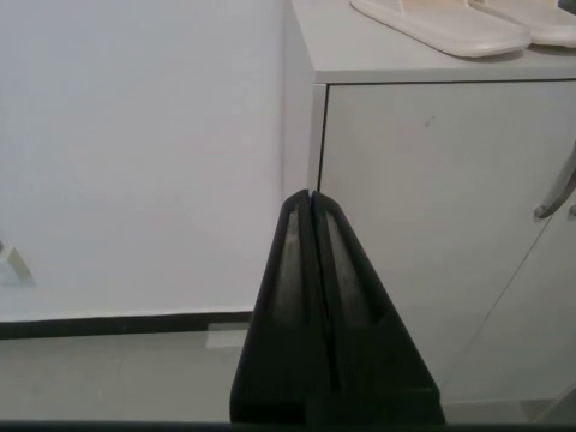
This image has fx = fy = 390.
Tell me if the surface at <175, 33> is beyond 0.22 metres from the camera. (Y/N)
Y.
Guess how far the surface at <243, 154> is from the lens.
0.545 metres.
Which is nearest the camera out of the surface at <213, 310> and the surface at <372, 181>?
The surface at <372, 181>.
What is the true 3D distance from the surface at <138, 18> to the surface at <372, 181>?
0.330 metres.
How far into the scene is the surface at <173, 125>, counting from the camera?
0.513 metres.
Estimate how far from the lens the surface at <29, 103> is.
0.477 metres.
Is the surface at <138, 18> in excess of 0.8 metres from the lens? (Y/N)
N.
